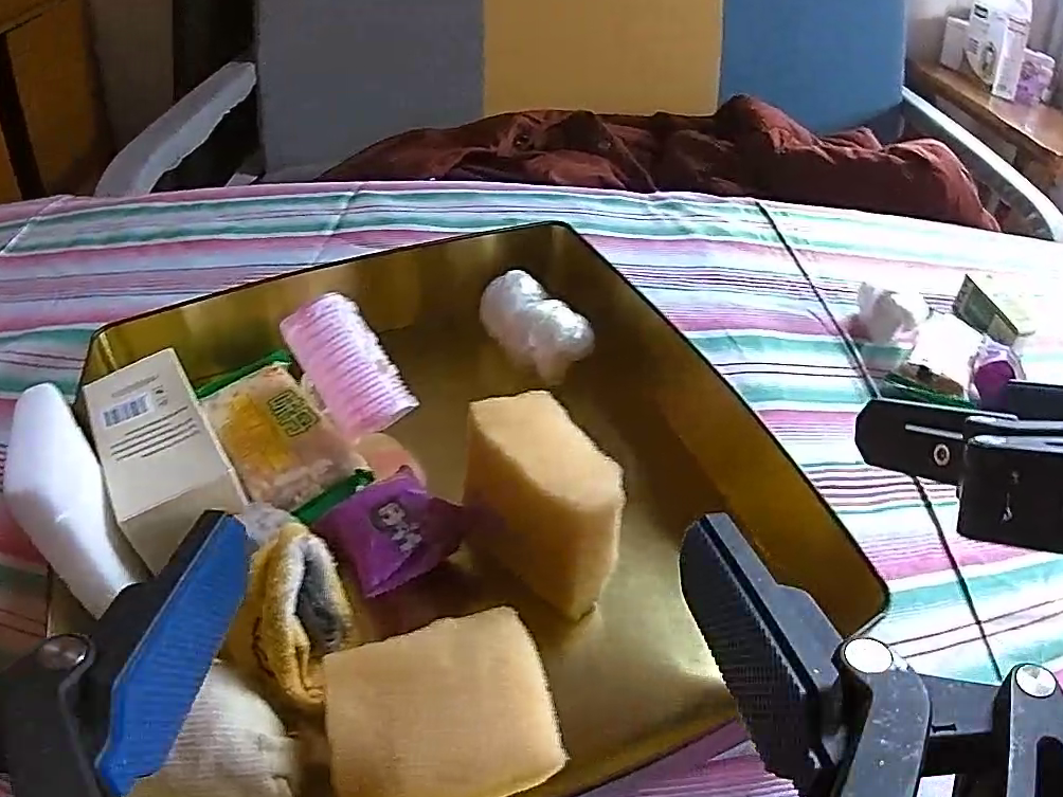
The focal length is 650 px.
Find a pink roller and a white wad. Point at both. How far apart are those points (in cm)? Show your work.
Pink roller: pixel (350, 358), depth ≈ 28.6 cm
White wad: pixel (536, 321), depth ≈ 32.0 cm
Gap in the image plane ≈ 8.8 cm
Depth gap = 32.0 - 28.6 = 3.4 cm
Straight-line distance = sqrt(gap in the image plane^2 + depth gap^2) = sqrt(8.8^2 + 3.4^2) = 9.4 cm
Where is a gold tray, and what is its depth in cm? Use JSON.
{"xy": [742, 437], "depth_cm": 25.2}
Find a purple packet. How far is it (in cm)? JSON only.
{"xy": [398, 538], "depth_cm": 22.8}
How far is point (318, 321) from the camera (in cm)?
28.7
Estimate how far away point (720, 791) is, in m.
0.170
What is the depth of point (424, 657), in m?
0.179
